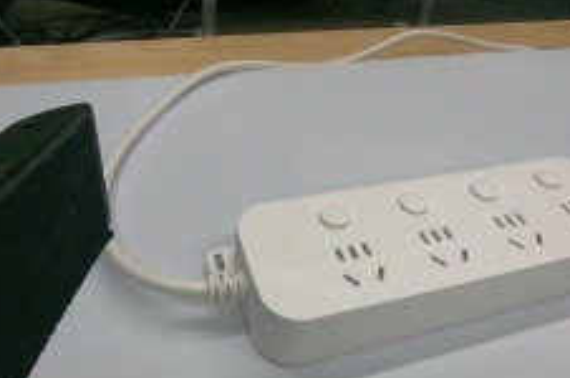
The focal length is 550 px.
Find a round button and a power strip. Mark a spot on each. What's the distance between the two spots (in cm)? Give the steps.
Round button: pixel (334, 215), depth ~ 26.0 cm
Power strip: pixel (377, 263), depth ~ 24.1 cm
Difference across the image ~ 2.6 cm
Depth difference = 26.0 - 24.1 = 1.9 cm
Straight-line distance = sqrt(difference across the image**2 + depth difference**2) = sqrt(2.6**2 + 1.9**2) = 3.2 cm
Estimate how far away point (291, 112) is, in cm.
38.9
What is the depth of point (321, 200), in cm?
26.9
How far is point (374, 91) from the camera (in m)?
0.43
